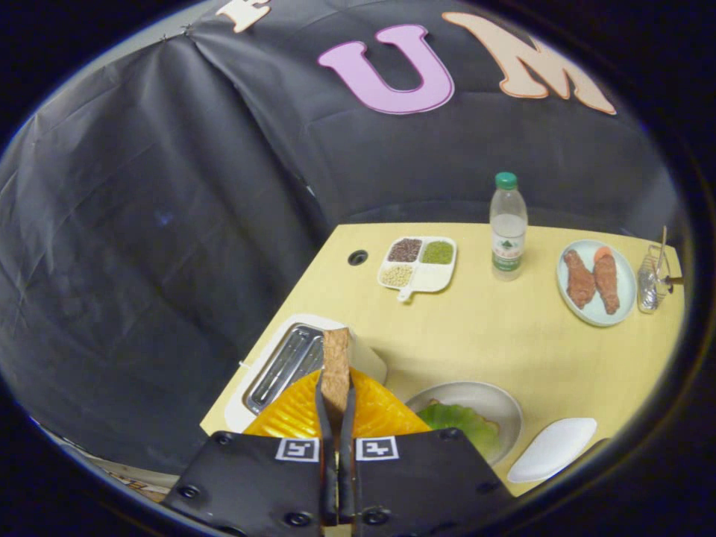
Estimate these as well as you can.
Q: Quick one: depth of point 207,201?
A: About 23.7 inches.
Q: How far off is point 289,319 from point 365,253?
A: About 14.2 inches.
Q: How far from the camera would you say point 500,208 is?
A: About 12.0 inches.
Q: Given 20 inches, is point 394,197 nearer the camera than that? Return a boolean.
A: False
Q: How far apart, point to point, are point 522,405 and point 403,297?
A: About 12.2 inches.
